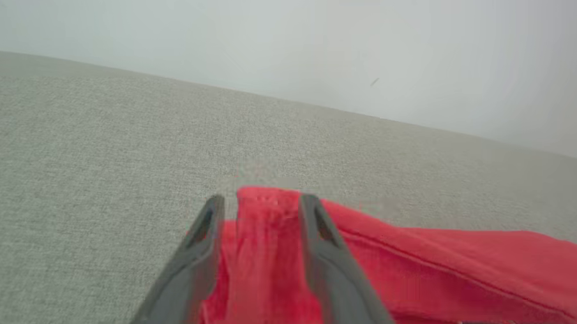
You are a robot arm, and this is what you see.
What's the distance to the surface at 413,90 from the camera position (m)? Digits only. 0.583
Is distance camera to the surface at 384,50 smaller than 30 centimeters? nope
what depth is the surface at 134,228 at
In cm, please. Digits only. 16.2
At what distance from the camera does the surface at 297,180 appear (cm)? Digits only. 23.8
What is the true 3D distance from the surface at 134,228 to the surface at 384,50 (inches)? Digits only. 19.4
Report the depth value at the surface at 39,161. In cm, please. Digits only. 18.2
